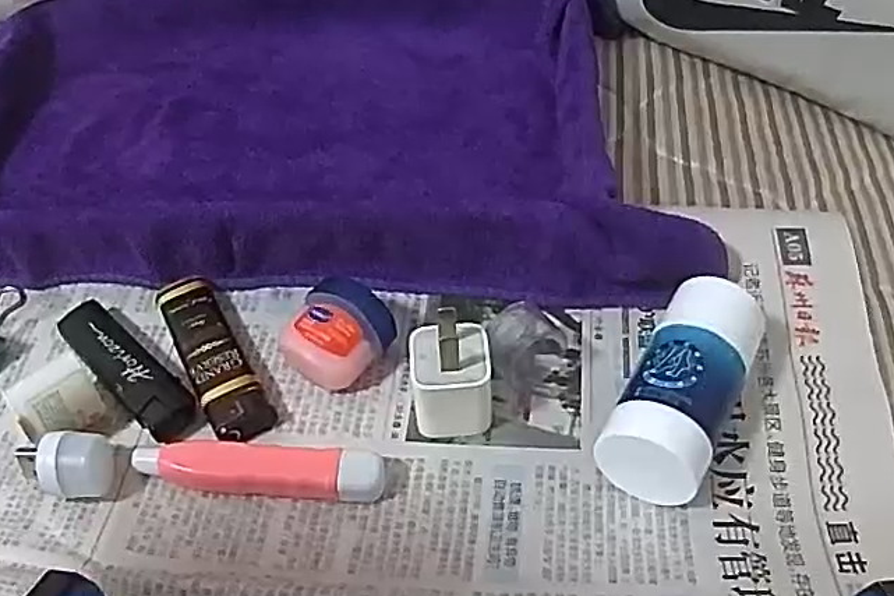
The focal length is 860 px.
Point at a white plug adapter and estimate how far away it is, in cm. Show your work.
Location: (448, 381)
Edge pixels: (450, 320), (450, 440)
Span in the image = 440 - 320 = 120 px
Physical span ~ 4.1 cm
Depth = focal length * physical span / span in the image = 860 * 4.1 / 120 = 29.4 cm
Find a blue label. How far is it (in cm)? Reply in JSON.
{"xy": [675, 392], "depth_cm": 26.2}
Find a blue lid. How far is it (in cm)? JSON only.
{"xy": [363, 303], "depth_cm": 30.9}
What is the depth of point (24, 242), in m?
0.330
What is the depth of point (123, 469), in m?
0.287
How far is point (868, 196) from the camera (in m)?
0.374
